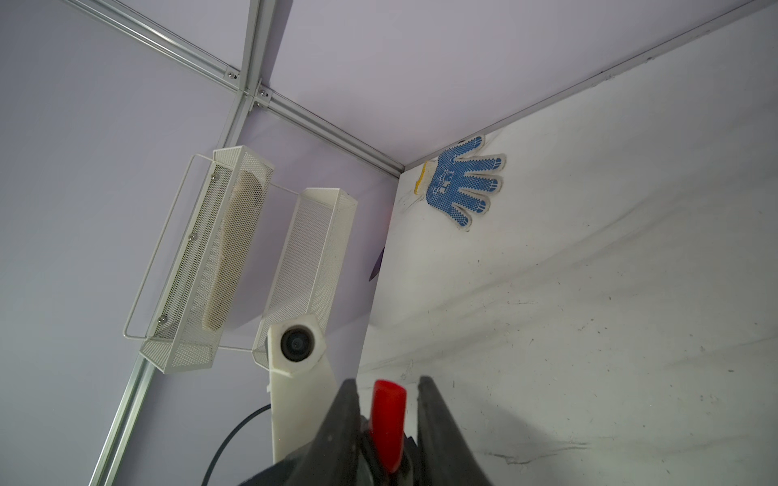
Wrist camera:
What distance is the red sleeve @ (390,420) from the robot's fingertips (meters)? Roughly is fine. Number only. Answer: 0.01
